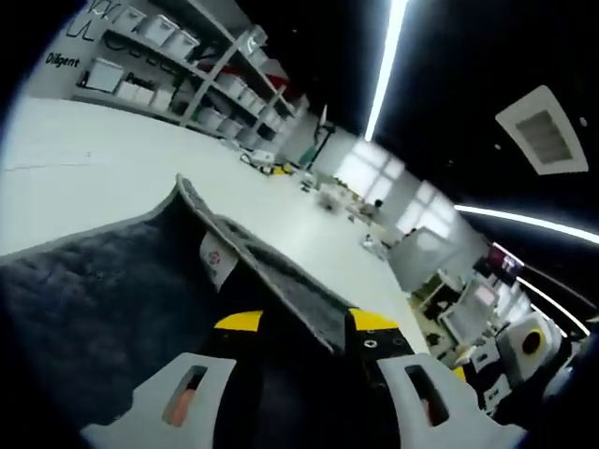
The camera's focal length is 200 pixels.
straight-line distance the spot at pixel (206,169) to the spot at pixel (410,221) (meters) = 5.9
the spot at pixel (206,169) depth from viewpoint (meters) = 0.4
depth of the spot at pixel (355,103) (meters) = 3.9
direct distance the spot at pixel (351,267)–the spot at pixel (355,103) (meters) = 4.6
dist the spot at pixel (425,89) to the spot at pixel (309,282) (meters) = 3.4
